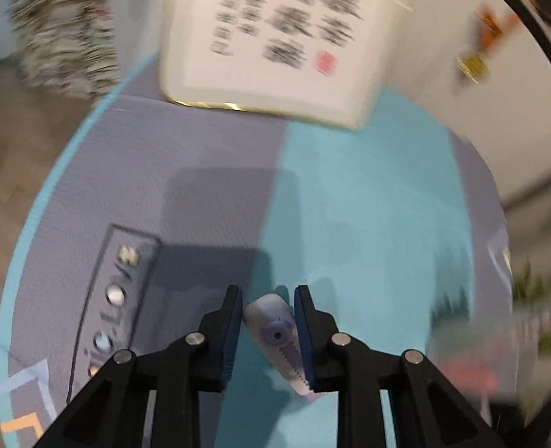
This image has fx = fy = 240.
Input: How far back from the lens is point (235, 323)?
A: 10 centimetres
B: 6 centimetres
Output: A
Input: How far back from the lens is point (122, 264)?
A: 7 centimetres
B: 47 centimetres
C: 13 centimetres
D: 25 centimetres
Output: C
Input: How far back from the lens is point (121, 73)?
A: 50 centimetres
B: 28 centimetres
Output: A
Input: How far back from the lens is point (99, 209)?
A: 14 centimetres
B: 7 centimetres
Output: A
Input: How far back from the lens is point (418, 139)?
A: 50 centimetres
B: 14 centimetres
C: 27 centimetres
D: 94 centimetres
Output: C
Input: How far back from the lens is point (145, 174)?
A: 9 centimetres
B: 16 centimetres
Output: B
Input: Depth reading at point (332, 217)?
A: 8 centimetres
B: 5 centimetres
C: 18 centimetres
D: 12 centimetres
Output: C
